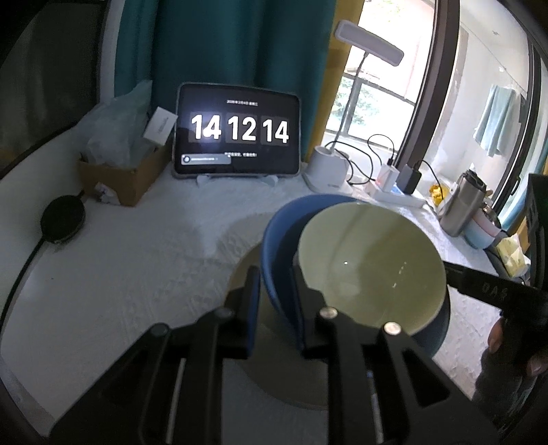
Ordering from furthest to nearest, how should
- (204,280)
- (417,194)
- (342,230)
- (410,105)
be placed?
(410,105) > (417,194) > (204,280) > (342,230)

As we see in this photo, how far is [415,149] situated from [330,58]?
0.41 meters

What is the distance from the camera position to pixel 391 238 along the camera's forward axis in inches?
6.41

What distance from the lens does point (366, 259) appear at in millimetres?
171

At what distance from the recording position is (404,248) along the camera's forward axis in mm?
155

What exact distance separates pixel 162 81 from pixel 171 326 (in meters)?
0.47

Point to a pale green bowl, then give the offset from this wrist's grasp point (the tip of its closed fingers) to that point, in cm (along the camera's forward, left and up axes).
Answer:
(370,267), offset (3.8, -8.7, -0.7)

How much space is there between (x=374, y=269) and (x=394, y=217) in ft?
0.16

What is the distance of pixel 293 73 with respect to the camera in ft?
1.12

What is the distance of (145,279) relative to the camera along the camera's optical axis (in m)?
0.19

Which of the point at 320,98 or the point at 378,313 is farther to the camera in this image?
the point at 320,98

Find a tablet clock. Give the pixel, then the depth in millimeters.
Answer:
(236, 132), 357 millimeters

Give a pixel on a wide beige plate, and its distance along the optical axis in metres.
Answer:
(291,387), 0.122 metres

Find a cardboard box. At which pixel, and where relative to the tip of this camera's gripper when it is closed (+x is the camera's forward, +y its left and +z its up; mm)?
(120,178), offset (105, 215, 95)

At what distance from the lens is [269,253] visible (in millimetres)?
129

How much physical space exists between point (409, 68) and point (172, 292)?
2.59 m

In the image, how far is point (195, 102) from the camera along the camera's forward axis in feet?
1.03

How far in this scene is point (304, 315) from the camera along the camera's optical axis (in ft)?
0.26

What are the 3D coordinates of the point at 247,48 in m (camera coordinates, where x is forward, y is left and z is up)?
(0.317, 0.050, 0.349)

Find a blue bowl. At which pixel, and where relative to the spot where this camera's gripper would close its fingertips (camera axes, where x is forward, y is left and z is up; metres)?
(277,253), offset (0.009, -0.004, 0.013)

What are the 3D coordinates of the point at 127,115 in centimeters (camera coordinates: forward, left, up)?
(21.7, 20.4, 14.9)

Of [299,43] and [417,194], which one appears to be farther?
[417,194]
